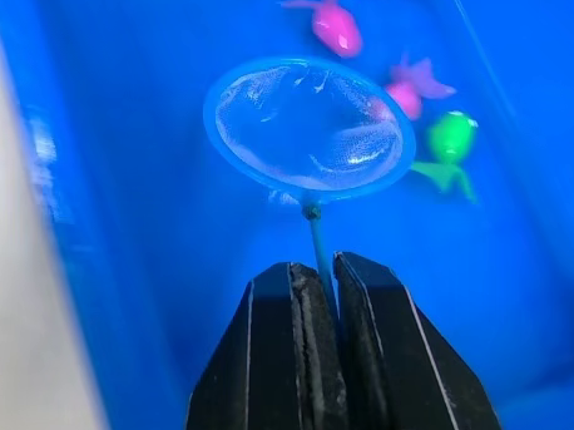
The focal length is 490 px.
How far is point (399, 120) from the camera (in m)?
0.179
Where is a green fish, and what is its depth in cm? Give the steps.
Pixel: (451, 136)
Endpoints: (440, 190), (474, 120)
Size in pixels = sqrt((474 - 440)^2 + (190 - 120)^2) = 78 px
Actual size: about 3.3 cm
Distance from the camera = focal length * actual size / size in pixels = 490 * 3.3 / 78 = 20.7 cm
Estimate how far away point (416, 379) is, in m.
0.061
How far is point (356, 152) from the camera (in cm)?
16.8
